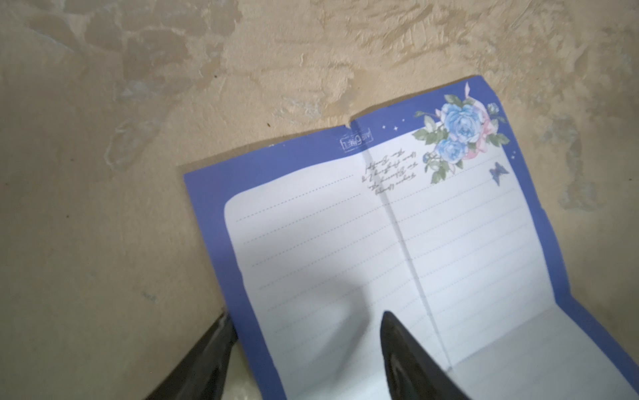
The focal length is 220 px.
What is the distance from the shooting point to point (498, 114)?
0.124 m

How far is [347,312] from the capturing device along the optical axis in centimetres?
10.0

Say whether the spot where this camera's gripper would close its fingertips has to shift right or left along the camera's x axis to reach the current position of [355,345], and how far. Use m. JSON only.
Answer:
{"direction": "right", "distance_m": 0.021}

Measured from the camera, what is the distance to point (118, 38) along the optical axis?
0.315ft

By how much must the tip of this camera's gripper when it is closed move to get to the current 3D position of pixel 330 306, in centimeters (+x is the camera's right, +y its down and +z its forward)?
(0.9, -0.3, 0.4)

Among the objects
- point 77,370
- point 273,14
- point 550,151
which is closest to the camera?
point 77,370

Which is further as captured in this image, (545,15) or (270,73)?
(545,15)

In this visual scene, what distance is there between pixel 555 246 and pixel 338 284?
12.5cm

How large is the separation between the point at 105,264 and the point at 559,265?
22.0 cm

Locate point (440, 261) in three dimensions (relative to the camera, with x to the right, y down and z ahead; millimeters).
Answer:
(65, 31, 110)

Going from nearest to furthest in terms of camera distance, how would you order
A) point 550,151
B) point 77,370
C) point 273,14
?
1. point 77,370
2. point 273,14
3. point 550,151

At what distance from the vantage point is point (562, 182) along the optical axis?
128mm

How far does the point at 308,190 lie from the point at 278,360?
0.225 ft

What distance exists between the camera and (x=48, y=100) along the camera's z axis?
90 millimetres

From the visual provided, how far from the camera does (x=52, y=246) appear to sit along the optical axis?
8.6 cm

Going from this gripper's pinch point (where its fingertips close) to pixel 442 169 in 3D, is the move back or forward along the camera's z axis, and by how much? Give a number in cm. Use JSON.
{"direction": "forward", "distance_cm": 2.0}

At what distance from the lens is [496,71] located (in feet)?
0.417

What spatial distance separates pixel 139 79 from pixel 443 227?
0.154 m

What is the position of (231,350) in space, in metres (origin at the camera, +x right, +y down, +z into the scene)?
(-0.032, 0.060, 0.092)

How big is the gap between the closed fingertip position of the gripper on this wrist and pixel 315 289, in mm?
12

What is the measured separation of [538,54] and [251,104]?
6.77 inches

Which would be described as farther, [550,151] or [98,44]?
[550,151]

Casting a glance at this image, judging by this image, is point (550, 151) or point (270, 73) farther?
point (550, 151)

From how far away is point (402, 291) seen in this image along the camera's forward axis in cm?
10.6

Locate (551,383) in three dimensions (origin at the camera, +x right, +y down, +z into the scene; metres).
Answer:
(0.125, 0.091, 0.115)

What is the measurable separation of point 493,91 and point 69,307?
221 mm

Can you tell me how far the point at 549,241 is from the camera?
4.82 inches
